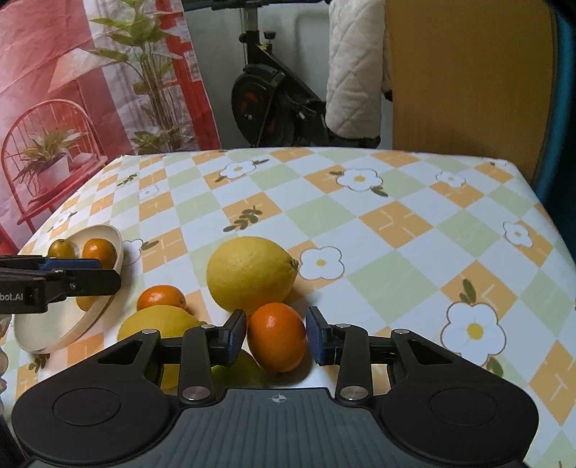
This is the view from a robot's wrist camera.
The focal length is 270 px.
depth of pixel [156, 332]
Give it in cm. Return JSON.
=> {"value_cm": 8.8}
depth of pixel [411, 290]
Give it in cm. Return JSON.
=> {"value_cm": 19.0}
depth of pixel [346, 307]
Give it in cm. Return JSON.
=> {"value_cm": 19.3}
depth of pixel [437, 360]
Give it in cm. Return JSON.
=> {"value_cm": 6.8}
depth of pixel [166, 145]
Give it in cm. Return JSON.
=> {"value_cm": 101.3}
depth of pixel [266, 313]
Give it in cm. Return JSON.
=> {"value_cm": 14.1}
